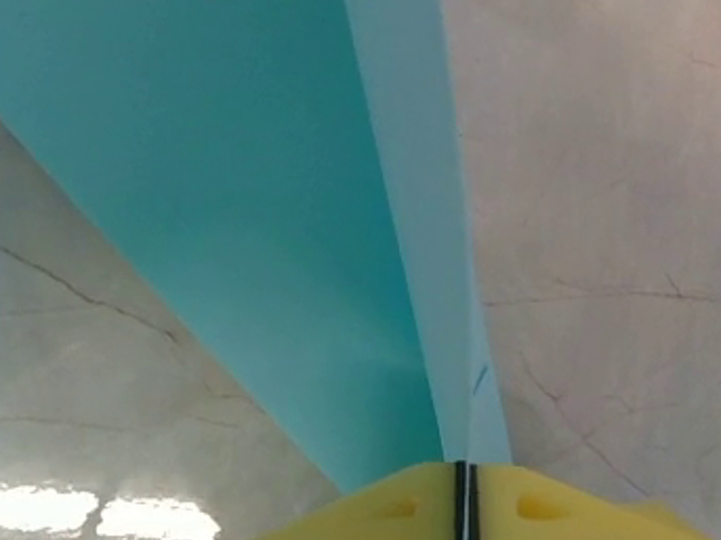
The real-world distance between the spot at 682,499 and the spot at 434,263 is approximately 10.4 centimetres.
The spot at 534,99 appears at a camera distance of 15.5 centimetres.
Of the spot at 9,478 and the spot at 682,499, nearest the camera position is the spot at 9,478.
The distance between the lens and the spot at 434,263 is 15.6 centimetres.
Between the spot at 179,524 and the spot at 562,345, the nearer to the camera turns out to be the spot at 179,524.
